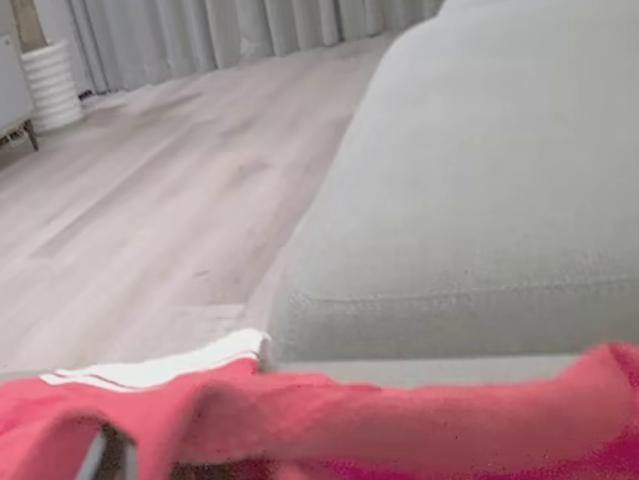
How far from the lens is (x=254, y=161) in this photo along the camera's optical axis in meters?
2.14

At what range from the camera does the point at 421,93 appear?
37.77 inches

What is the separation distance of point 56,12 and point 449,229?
3.62 metres

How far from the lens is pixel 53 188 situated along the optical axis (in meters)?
2.38

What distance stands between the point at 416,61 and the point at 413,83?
142mm

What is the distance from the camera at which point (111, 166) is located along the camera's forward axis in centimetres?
247.0

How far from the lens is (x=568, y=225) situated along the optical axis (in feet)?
1.87

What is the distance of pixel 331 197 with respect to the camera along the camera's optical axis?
2.412 feet

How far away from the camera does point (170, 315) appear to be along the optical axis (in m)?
1.34

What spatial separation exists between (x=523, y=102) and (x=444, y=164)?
151 millimetres

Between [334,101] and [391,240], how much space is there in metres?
2.04

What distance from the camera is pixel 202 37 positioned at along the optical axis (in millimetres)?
3738

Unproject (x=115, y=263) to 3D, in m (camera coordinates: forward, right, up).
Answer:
(1.628, -0.457, -0.047)

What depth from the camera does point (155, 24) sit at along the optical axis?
3.75 m

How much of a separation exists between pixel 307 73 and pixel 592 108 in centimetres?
247.2

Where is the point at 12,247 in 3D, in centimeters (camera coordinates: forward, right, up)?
(189.9, -82.8, -0.7)

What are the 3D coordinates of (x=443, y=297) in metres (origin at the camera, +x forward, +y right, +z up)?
(0.553, 0.086, -0.043)
